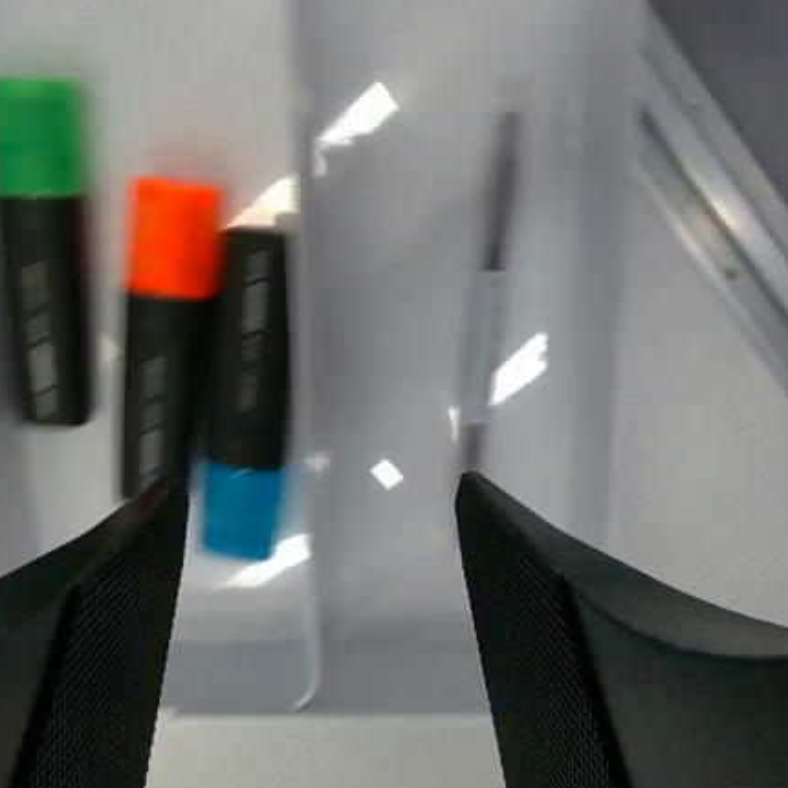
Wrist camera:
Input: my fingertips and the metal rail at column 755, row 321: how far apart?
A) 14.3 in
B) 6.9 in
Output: B
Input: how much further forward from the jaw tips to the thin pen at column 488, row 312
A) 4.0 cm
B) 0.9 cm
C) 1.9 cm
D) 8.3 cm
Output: D
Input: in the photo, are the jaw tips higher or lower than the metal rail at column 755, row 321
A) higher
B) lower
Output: B
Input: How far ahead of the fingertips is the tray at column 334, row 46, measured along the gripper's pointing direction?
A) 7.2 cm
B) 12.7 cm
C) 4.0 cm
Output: B
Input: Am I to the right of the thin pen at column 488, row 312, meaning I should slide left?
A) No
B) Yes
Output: A
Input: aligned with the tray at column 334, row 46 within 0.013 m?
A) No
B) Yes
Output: A
